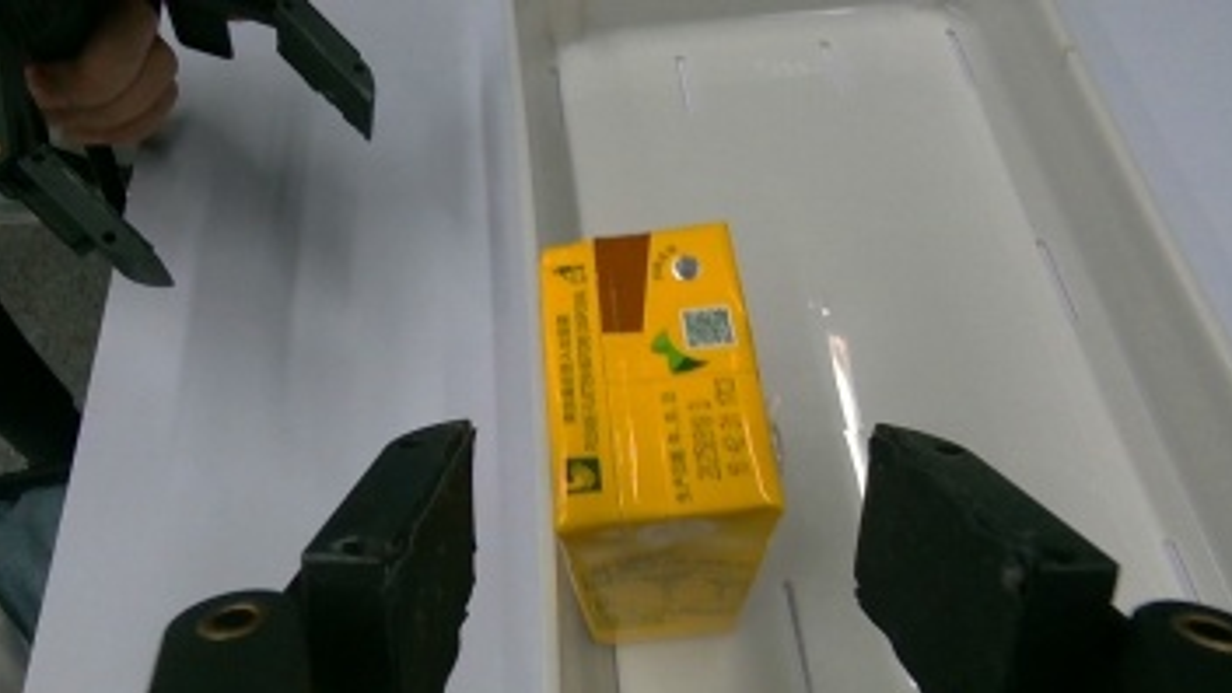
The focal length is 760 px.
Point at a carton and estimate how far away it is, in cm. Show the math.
Location: (659, 421)
Endpoints: (552, 446), (767, 421)
Apparent size = sqrt((767 - 552)^2 + (446 - 421)^2) = 216 px
Real size ≈ 3.9 cm
Distance from the camera = focal length * real size / apparent size = 760 * 3.9 / 216 = 13.7 cm
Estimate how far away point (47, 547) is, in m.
0.368
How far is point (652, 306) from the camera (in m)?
0.152
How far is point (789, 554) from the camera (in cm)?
23.9
